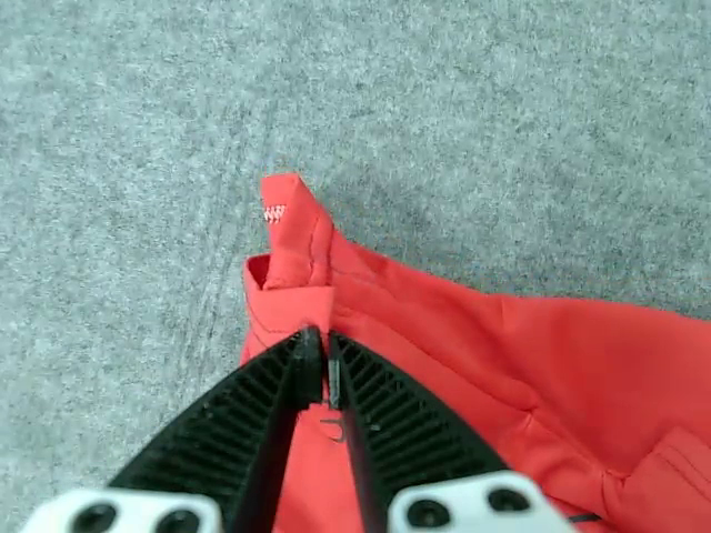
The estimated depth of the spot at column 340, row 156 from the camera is 25 cm.
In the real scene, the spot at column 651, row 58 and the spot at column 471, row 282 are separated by 15 cm, point to point.
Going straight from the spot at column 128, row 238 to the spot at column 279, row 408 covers 17 cm.
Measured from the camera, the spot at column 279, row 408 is 10 cm away.
